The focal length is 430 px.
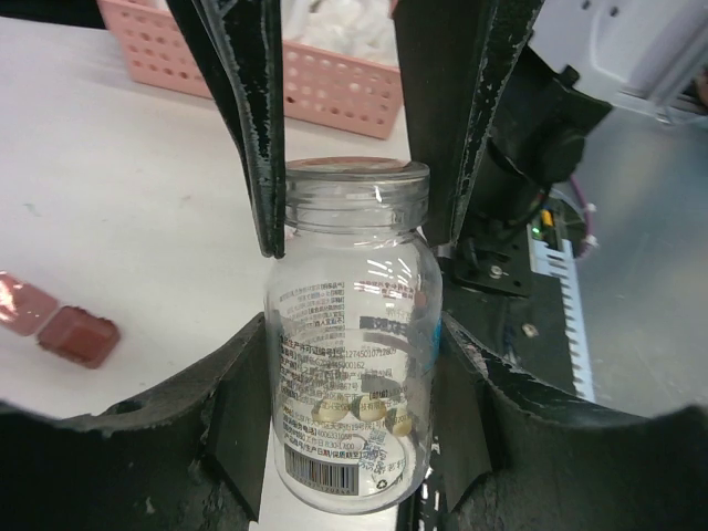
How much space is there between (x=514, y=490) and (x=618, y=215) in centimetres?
46.0

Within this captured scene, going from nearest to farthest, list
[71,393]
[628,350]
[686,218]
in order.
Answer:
[71,393] < [628,350] < [686,218]

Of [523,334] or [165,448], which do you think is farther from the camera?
[523,334]

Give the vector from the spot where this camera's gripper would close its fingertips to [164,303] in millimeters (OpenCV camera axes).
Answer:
(-136, 8, 153)

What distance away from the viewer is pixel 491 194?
36.8cm

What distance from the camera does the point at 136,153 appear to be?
374 millimetres

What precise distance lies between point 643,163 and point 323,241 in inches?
21.66

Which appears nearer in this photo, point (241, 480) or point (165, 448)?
point (165, 448)

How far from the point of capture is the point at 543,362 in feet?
1.074

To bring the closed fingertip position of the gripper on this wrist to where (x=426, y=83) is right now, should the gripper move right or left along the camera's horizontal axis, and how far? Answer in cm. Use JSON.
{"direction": "right", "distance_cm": 1.8}

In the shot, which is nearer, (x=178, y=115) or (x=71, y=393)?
(x=71, y=393)

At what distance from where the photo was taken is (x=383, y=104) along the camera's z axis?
0.412 m

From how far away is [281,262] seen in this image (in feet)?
0.359

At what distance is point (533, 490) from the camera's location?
6.3cm

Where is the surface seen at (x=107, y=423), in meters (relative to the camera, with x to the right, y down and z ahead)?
(-0.036, 0.022, 0.060)

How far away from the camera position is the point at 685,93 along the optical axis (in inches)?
24.80

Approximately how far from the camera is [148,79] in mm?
421

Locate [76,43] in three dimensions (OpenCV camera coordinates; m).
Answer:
(-0.293, -0.228, 0.441)

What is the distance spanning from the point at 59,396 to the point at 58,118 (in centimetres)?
25.8

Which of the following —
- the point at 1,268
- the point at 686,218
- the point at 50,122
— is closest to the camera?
the point at 1,268

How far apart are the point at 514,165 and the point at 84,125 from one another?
37.0 cm

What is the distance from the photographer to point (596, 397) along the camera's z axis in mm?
321

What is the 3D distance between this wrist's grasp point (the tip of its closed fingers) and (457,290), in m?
0.218

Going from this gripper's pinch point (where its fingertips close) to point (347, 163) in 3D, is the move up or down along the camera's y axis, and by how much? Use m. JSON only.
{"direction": "up", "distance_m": 0.045}

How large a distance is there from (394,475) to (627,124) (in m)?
0.604

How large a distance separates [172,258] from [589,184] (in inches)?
16.77

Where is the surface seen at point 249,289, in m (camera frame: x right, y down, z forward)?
(-0.083, 0.018, 0.321)
